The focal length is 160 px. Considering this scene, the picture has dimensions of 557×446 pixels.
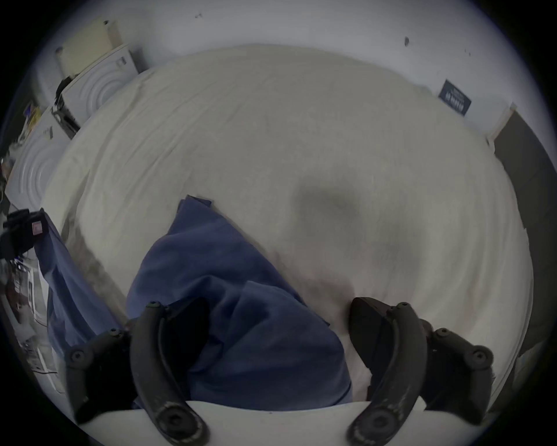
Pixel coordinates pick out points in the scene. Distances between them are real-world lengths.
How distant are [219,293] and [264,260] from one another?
0.029 m

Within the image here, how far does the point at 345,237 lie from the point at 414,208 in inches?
2.79

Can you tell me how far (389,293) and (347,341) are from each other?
0.040 meters

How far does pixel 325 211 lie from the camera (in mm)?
102

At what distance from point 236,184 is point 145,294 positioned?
93mm

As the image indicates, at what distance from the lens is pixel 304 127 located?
0.133m

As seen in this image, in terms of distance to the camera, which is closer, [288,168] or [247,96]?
[288,168]

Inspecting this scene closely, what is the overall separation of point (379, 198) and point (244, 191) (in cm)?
9.6

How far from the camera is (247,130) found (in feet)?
0.432

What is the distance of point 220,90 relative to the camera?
172 mm

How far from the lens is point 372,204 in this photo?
103mm

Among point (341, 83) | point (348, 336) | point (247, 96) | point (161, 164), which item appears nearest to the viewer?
point (348, 336)

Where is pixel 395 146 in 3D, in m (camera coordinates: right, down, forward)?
(0.119, -0.078, 0.128)

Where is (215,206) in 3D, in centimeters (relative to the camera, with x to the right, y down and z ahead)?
(-4.2, -1.1, 10.4)

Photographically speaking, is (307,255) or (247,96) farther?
(247,96)

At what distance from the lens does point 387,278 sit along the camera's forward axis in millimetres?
85

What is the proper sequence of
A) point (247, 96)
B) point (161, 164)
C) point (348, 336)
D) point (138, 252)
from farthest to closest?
point (247, 96) > point (161, 164) > point (138, 252) > point (348, 336)

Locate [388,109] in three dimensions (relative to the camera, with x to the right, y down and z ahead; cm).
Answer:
(15.4, -15.8, 16.0)

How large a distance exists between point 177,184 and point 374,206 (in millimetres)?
148

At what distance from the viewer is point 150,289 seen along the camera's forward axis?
72 mm

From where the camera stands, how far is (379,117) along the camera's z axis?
0.148 metres

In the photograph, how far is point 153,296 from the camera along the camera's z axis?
0.071 meters

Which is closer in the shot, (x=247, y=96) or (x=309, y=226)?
(x=309, y=226)
